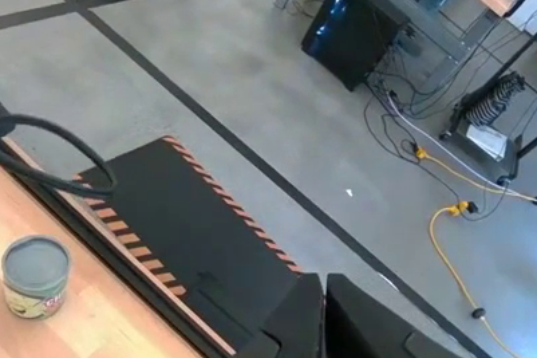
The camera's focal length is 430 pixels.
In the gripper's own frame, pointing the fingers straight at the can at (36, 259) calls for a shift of 26.3 cm left and 13.5 cm down.
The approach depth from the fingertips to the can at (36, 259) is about 31.2 cm.
